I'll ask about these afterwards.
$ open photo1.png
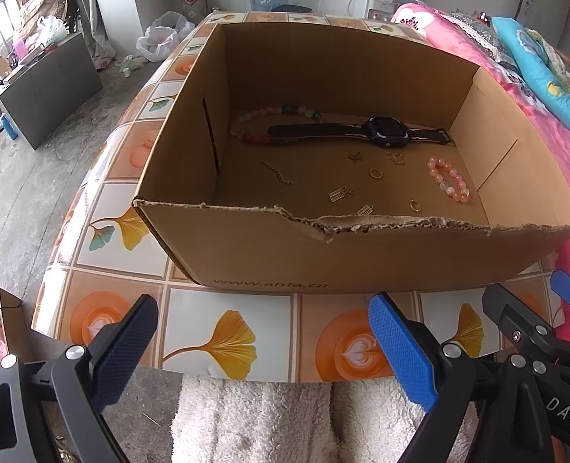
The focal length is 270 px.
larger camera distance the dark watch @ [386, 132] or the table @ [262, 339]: The dark watch
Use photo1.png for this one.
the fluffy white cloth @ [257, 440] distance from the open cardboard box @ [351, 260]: 0.151 m
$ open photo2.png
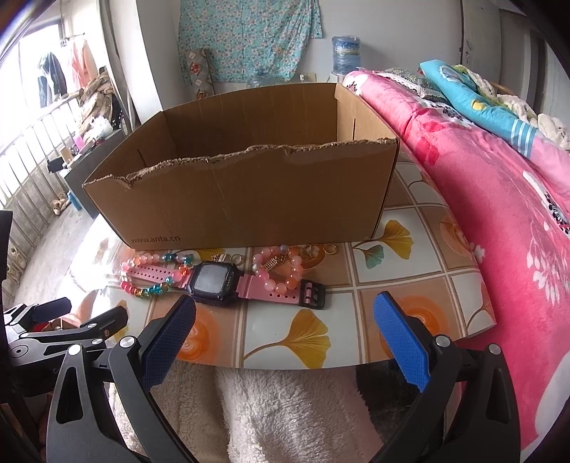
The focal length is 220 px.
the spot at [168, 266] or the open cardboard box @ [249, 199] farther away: The spot at [168, 266]
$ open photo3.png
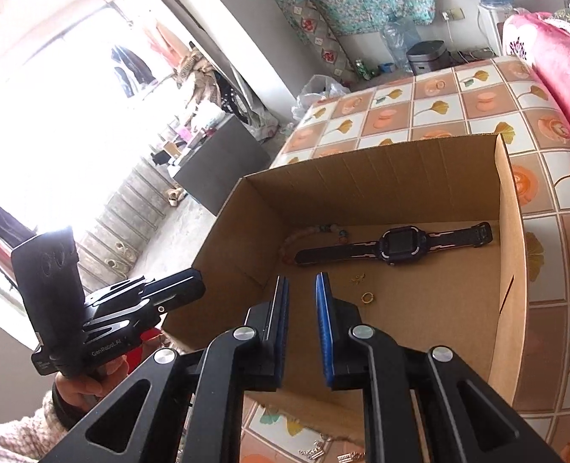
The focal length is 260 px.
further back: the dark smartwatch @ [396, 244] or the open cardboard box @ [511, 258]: The dark smartwatch
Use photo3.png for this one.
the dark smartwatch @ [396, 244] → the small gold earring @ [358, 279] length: 0.058 m
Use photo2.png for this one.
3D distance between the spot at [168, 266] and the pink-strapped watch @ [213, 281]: 0.075 m
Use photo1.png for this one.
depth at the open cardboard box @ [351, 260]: 0.133 m
